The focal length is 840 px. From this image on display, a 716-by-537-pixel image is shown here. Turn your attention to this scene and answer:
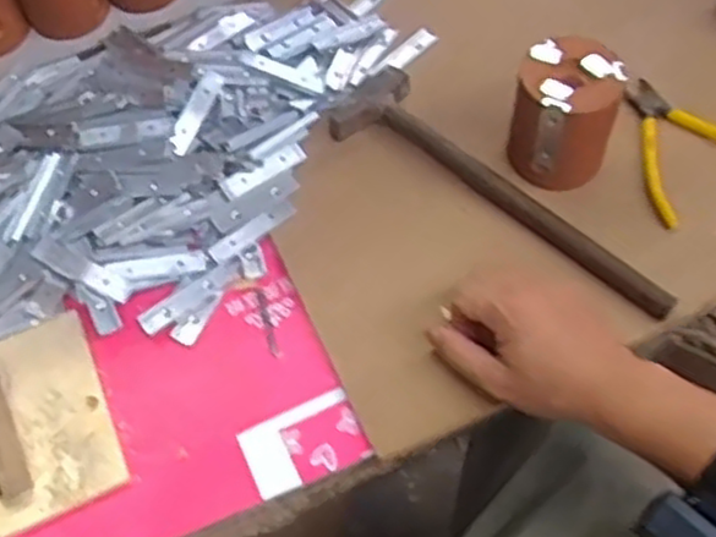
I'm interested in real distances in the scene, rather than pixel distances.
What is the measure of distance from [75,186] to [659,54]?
0.57 metres

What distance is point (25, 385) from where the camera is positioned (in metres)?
0.62

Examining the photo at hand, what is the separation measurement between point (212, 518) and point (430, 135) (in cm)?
33.8

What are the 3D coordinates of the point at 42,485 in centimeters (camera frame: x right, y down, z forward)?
(-21.5, 14.7, 58.1)

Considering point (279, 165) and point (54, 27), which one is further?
point (54, 27)

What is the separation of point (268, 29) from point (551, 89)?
0.27 meters

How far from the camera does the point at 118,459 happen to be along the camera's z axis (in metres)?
0.59

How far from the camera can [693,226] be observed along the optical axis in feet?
2.16

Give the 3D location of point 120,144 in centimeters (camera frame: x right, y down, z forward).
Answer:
(-19.3, -10.0, 67.0)

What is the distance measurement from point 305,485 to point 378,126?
293 mm

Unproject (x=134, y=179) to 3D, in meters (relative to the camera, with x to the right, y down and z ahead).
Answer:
(-0.176, -0.070, 0.651)

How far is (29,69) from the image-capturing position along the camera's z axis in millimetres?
760

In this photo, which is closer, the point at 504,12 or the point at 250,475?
the point at 250,475

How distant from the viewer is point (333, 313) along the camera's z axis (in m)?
0.65

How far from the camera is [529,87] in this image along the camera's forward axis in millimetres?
617

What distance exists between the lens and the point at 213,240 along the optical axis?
67.4 centimetres

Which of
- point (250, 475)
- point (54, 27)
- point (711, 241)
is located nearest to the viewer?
point (250, 475)

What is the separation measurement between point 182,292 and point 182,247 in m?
0.04

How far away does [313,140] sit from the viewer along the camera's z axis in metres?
0.70

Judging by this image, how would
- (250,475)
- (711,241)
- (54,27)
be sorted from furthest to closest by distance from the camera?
(54,27)
(711,241)
(250,475)

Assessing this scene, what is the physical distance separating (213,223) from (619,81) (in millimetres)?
334

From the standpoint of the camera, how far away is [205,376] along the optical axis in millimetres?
628

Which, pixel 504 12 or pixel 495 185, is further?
pixel 504 12
